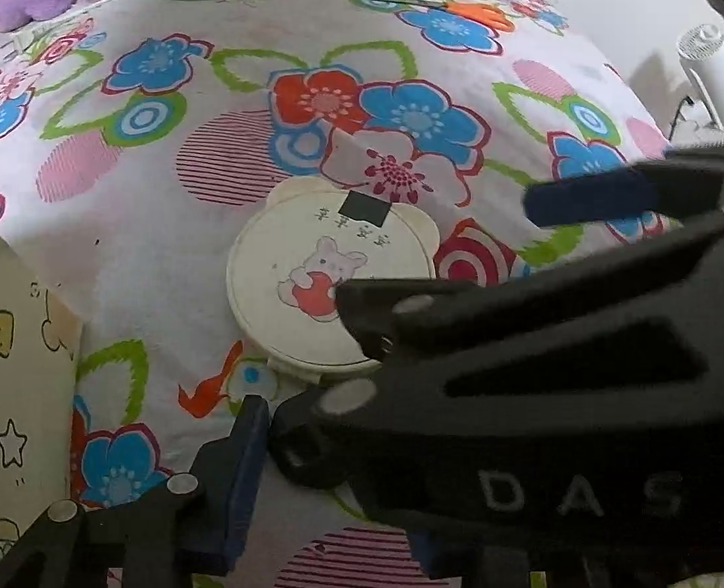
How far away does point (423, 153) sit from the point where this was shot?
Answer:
18.5 centimetres
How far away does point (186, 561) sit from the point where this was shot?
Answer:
5.6 centimetres
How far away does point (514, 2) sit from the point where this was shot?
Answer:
33.1 centimetres
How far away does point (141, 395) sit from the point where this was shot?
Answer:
11.8 centimetres
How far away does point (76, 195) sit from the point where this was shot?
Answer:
15.4 centimetres
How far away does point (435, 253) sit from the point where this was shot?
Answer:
14.9 centimetres
